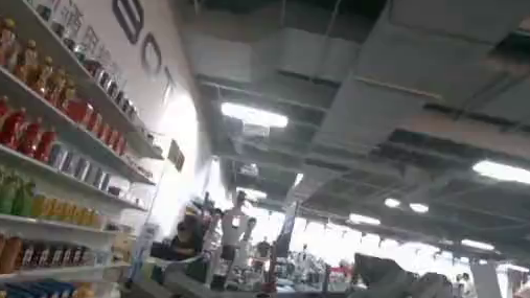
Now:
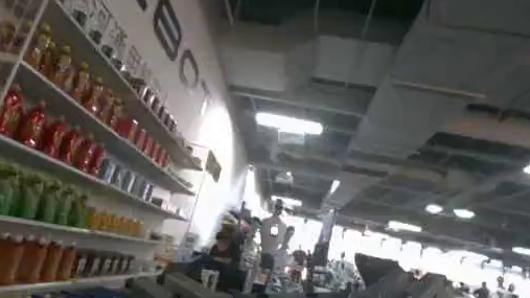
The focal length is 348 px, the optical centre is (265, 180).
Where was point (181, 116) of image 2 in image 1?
[141, 103]
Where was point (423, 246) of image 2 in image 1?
[382, 238]
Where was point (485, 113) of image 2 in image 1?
[441, 113]
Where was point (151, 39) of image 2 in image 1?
[110, 20]
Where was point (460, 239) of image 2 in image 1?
[415, 232]
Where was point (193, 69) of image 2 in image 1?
[156, 55]
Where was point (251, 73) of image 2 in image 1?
[216, 62]
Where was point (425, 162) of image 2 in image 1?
[385, 158]
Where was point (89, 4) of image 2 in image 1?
out of view
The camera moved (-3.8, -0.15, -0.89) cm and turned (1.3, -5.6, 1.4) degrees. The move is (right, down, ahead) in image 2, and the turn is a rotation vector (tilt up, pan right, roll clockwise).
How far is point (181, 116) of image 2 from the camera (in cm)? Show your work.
Same point in image 1: (141, 103)
Lens distortion: small
With the camera's turn undone = (141, 103) rotated by (-1.3, 5.6, -1.4) degrees = (177, 116)
Shift in x = 177 - 181 = -4 px, too small to triangulate
Depth ≈ 410.6 cm
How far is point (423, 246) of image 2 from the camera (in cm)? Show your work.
Same point in image 1: (382, 238)
Lens distortion: small
With the camera's turn undone = (382, 238) rotated by (-1.3, 5.6, -1.4) degrees = (423, 245)
Shift in y = 245 - 246 = -1 px, too small to triangulate
Depth ≈ 819.3 cm
